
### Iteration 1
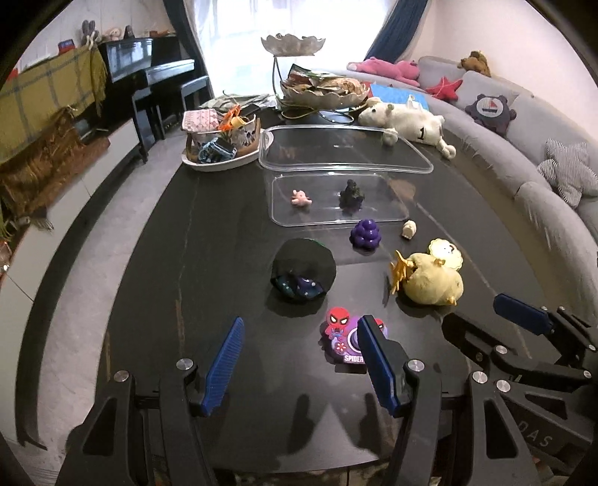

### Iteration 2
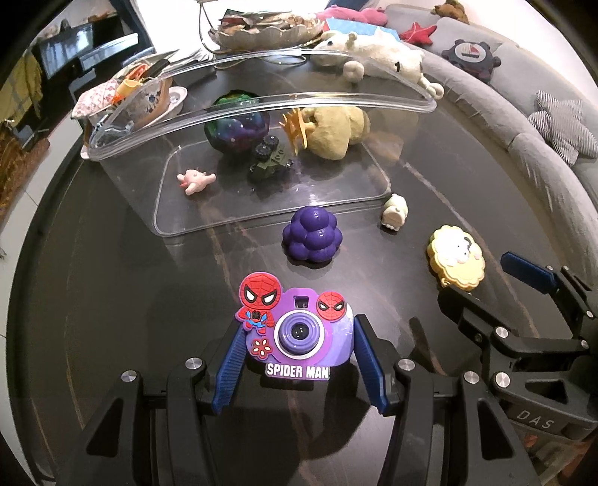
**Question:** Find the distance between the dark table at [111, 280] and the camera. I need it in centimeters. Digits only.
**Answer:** 15.3

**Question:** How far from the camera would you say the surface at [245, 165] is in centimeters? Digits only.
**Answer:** 13.5

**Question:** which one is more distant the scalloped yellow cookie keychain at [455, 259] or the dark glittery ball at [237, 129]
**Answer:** scalloped yellow cookie keychain

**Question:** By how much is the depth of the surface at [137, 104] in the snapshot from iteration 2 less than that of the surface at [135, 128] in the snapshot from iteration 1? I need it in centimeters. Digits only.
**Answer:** 97.2

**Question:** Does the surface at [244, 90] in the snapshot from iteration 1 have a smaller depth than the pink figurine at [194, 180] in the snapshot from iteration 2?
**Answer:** no

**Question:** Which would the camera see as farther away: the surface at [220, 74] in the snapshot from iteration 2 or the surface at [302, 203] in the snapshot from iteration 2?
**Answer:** surface at [220, 74] in the snapshot from iteration 2

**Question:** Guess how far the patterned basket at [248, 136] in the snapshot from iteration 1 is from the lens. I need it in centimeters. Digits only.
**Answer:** 44.3

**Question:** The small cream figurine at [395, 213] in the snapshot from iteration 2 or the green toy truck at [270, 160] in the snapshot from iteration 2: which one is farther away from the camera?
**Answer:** small cream figurine

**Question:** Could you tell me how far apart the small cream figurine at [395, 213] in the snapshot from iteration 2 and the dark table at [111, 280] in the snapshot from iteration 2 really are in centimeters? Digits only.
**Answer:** 24.5

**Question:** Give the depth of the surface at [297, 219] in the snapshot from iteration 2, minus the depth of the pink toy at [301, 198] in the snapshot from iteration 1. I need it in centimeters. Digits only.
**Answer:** -13.8

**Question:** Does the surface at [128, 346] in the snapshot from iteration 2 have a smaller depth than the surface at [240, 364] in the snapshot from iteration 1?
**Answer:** yes

